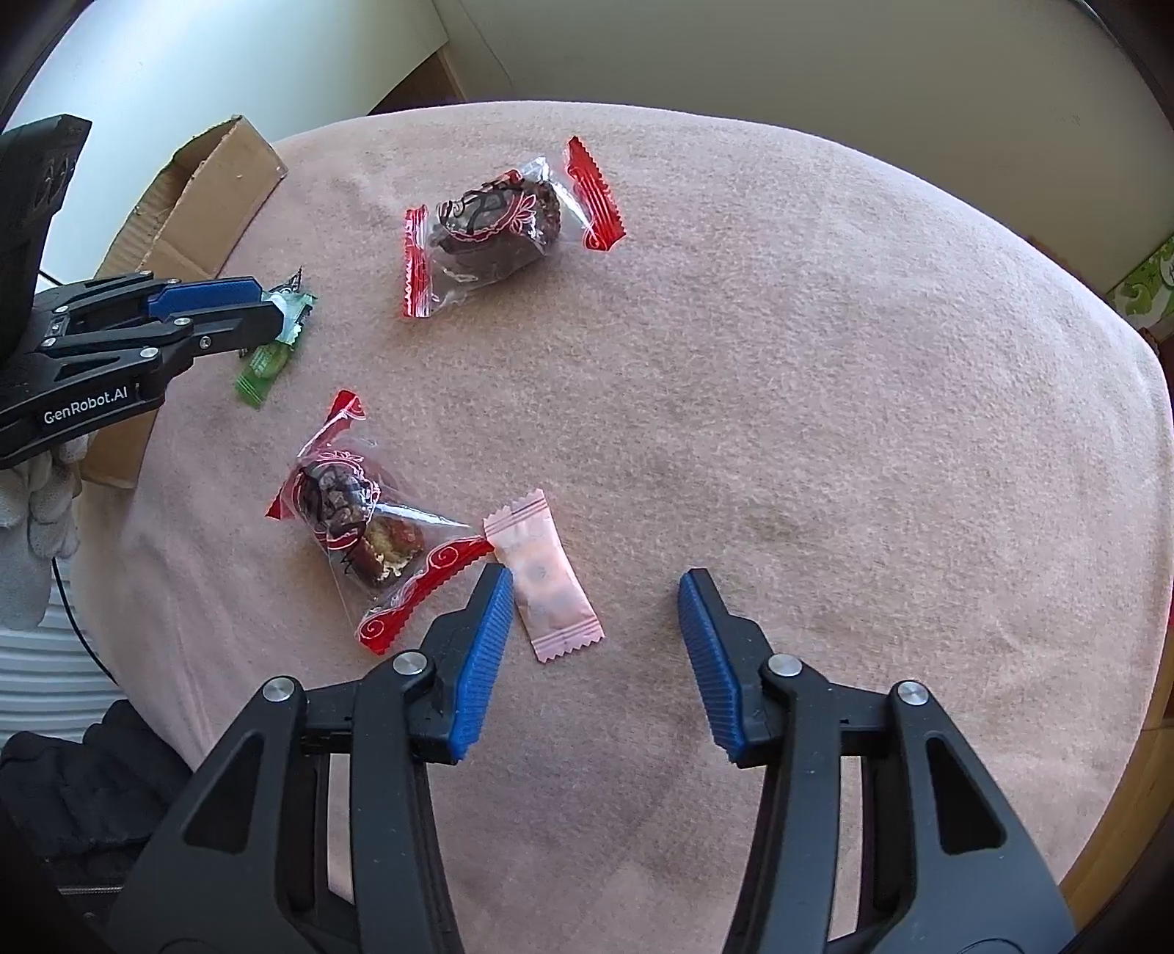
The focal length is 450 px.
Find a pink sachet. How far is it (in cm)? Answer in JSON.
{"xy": [560, 621], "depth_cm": 12.6}
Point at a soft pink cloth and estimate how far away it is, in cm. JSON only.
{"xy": [821, 385], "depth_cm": 13.0}
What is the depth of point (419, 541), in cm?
12.2
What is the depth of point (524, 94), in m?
0.521
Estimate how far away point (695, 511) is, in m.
0.128
